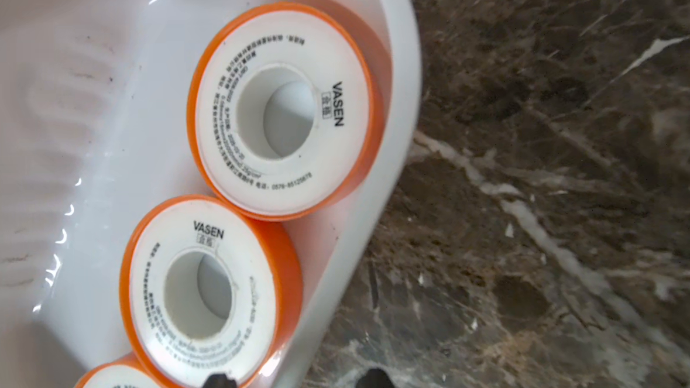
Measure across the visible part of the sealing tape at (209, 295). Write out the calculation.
Real size ≈ 7.6 cm
Opposite edges: (121, 306), (301, 279)
Apparent size = √((301 − 121)² + (306 − 279)²) = 182 px
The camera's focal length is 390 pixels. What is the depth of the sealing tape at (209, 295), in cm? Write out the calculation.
Distance = focal length × real size ÷ apparent size = 390 × 7.6 ÷ 182 = 16.3 cm
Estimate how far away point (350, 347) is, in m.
0.15
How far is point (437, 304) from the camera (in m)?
0.14
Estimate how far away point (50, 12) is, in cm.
16.2
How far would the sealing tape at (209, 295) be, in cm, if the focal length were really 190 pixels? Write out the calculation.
Distance = focal length × real size ÷ apparent size = 190 × 7.6 ÷ 182 = 7.9 cm
